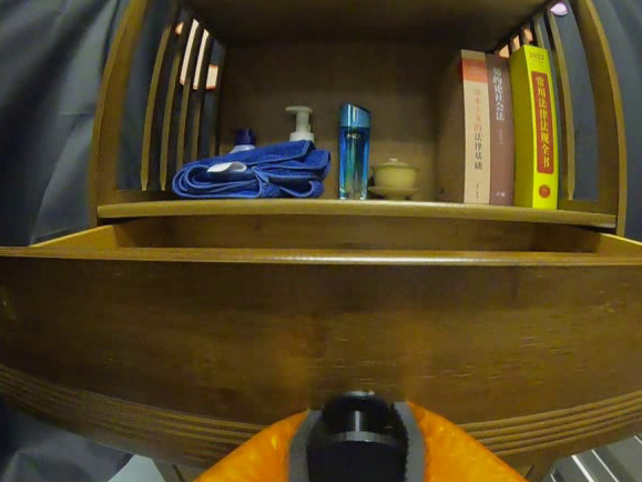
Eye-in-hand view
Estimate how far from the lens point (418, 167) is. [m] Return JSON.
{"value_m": 0.712}
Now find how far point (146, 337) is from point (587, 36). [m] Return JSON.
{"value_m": 0.572}
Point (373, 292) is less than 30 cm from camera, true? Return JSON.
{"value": true}
